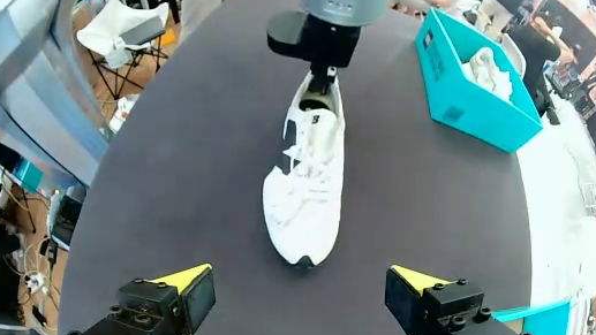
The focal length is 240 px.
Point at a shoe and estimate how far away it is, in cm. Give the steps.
Position in the image: (301, 192)
Edges: (274, 168), (343, 173)
Span in the image = √((343 - 274)² + (173 - 168)²) = 69 px
Physical span ≈ 9.2 cm
Depth = focal length · physical span / span in the image = 240 · 9.2 / 69 = 32.0 cm
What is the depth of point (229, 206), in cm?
35.4
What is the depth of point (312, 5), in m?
0.19
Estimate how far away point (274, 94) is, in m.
0.45
